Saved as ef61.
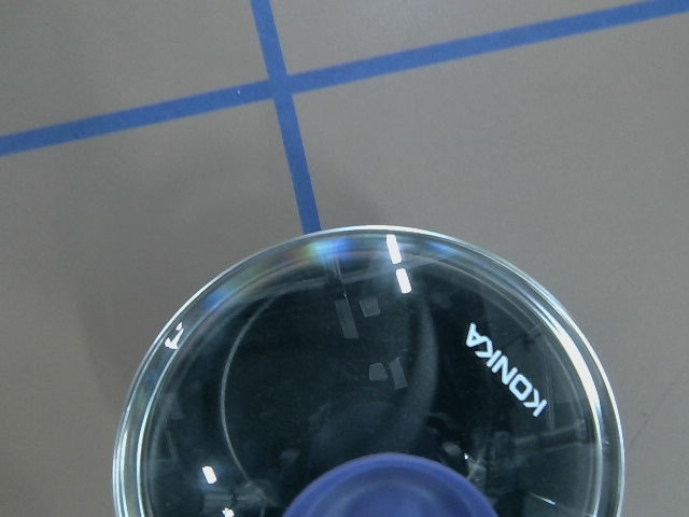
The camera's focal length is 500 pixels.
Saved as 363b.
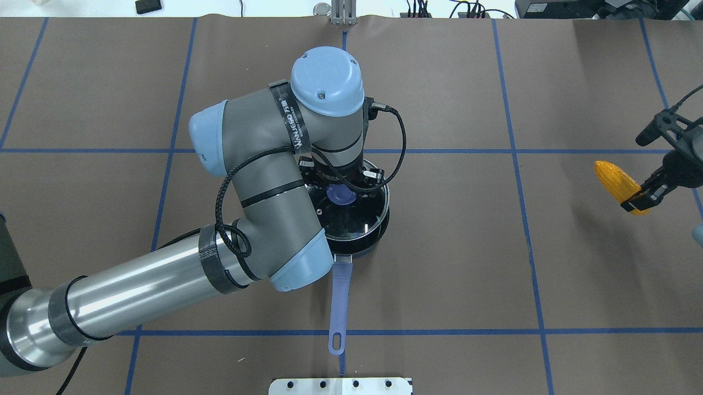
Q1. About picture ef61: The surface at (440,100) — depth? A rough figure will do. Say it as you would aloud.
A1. Twenty-seven centimetres

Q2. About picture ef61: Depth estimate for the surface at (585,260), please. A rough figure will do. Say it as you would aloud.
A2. Twenty-eight centimetres

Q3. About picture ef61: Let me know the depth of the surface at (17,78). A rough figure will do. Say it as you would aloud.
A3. Twenty-six centimetres

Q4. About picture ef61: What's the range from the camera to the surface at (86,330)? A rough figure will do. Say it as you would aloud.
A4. Twenty-seven centimetres

